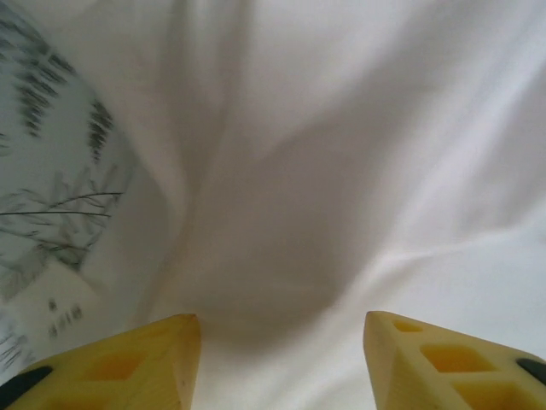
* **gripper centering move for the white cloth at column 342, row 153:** right 2.4 centimetres and up 3.3 centimetres
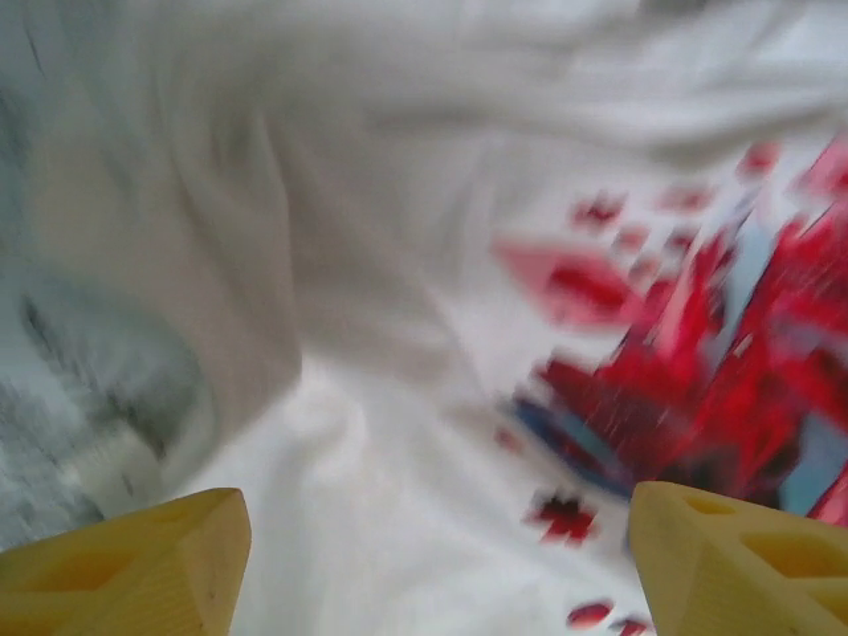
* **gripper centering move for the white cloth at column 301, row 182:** left 4.1 centimetres and up 4.0 centimetres
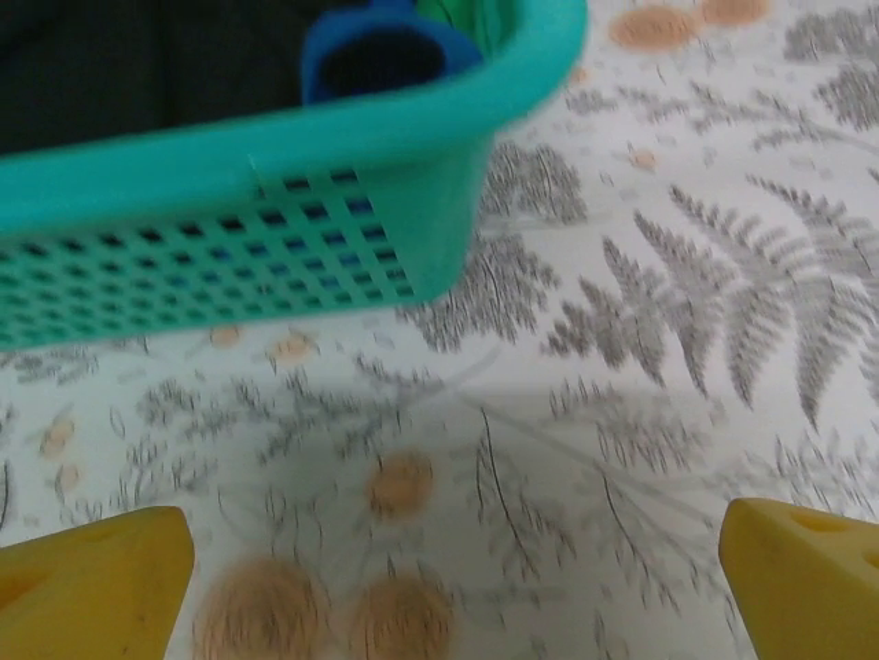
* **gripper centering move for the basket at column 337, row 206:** left 2.7 centimetres and up 4.4 centimetres
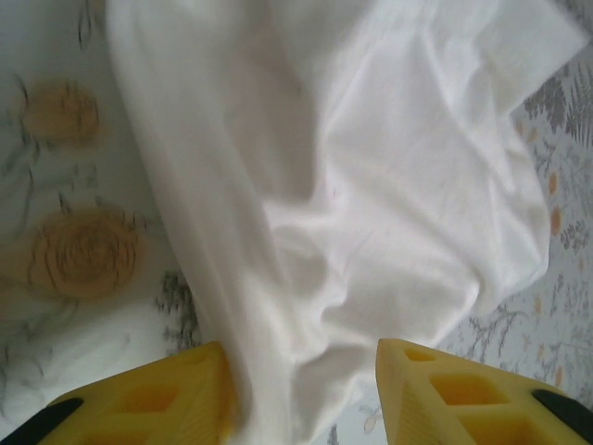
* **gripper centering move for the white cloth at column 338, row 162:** right 1.1 centimetres and up 3.7 centimetres
